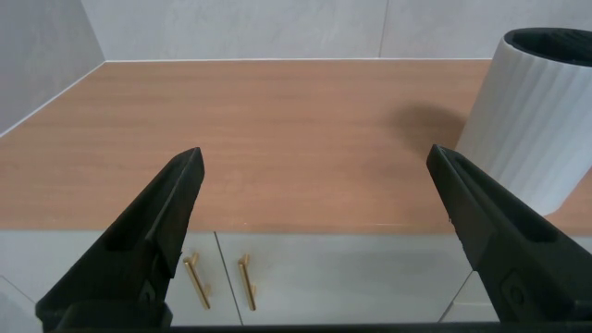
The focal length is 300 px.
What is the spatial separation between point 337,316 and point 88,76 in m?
0.867

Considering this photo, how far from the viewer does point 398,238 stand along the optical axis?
0.411 m

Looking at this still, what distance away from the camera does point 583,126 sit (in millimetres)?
316

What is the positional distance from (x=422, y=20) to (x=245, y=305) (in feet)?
2.704

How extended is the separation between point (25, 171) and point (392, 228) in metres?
0.594

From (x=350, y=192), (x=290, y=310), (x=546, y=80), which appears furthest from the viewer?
(x=290, y=310)

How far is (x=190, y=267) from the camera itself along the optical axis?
1.452 feet

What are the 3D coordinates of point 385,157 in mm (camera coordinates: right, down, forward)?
(150, -21, 506)

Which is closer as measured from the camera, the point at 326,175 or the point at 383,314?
the point at 326,175

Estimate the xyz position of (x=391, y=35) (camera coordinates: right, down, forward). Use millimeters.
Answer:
(262, -369, 815)

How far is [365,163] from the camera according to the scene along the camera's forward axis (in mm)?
495

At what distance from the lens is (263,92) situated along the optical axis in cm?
69.3

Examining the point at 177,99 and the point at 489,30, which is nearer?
the point at 177,99

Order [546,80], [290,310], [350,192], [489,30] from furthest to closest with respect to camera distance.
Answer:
[489,30] → [290,310] → [350,192] → [546,80]

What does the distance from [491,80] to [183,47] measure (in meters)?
0.768

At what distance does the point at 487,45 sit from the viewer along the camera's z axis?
83.2cm

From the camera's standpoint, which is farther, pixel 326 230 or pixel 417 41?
pixel 417 41

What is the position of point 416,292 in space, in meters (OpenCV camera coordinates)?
(0.222, 0.227, 0.546)

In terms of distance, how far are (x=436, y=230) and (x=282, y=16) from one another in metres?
0.662

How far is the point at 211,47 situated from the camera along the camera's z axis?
2.743 feet

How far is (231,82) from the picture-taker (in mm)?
738

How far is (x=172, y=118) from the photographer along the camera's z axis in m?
0.608

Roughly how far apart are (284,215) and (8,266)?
46.5cm
